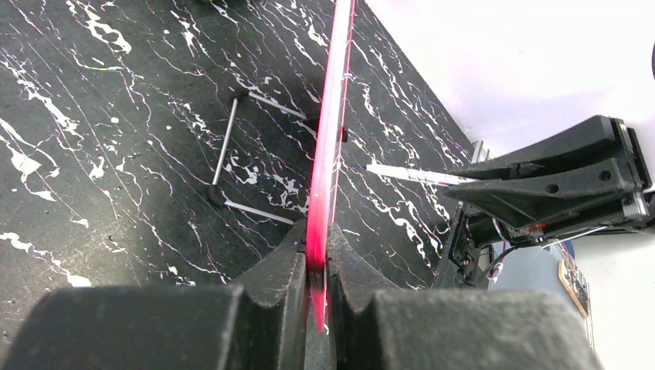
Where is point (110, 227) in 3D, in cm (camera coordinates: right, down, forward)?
(-18.0, 3.3, 28.2)

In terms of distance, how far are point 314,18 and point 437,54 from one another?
0.320 metres

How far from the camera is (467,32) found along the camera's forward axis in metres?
0.690

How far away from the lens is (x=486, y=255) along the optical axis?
0.661m

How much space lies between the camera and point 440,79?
2.528 feet

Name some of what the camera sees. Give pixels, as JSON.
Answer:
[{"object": "wire stand", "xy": [225, 149]}]

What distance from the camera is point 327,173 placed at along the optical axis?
0.382ft

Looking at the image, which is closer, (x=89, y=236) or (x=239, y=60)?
(x=89, y=236)

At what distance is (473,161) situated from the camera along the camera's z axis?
0.771 metres

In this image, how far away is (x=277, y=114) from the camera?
443 millimetres

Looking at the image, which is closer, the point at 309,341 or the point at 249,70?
the point at 309,341

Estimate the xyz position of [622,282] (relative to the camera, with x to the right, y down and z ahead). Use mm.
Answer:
(1445, 454, 1583)

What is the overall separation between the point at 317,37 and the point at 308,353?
0.476 m

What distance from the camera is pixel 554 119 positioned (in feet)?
2.367

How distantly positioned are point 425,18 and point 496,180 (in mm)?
566

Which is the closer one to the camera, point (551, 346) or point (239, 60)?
point (551, 346)

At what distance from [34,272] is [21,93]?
0.150 m

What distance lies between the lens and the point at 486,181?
11.00 inches
